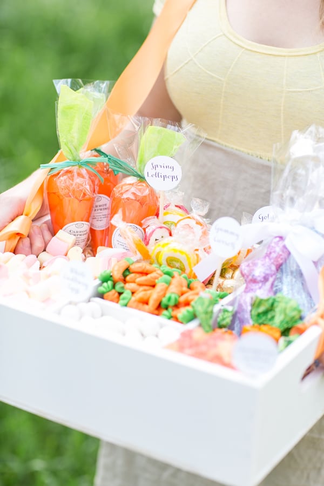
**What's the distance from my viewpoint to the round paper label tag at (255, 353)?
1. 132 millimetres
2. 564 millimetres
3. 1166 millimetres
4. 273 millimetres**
3

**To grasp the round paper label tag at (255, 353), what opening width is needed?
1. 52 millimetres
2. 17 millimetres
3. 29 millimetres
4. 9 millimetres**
1

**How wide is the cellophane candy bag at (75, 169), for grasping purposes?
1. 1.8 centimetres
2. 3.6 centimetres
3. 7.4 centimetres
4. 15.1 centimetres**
3

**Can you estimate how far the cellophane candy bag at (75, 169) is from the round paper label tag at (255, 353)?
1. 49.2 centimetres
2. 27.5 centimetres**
1

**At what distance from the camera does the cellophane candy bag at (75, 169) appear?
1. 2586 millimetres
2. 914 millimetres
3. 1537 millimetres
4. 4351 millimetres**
3

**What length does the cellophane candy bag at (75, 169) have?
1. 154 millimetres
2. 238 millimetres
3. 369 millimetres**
2

